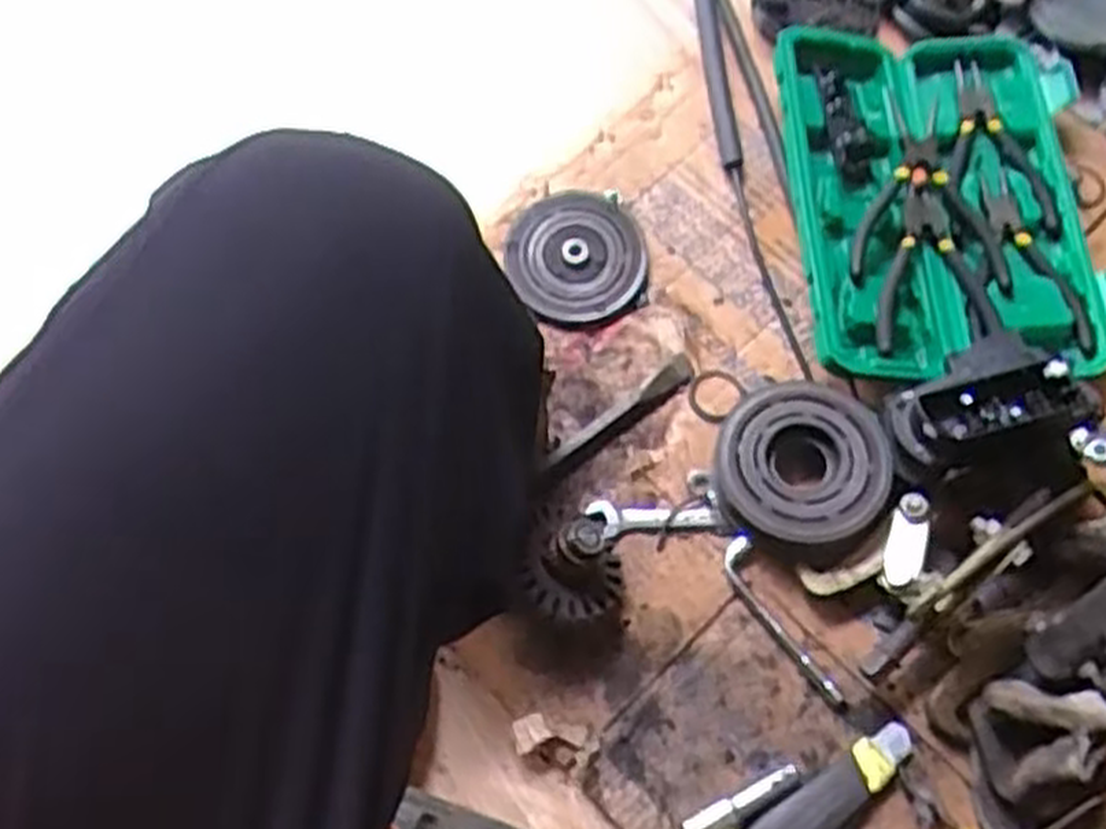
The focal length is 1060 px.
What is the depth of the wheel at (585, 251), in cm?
76.9
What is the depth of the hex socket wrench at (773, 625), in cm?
67.6
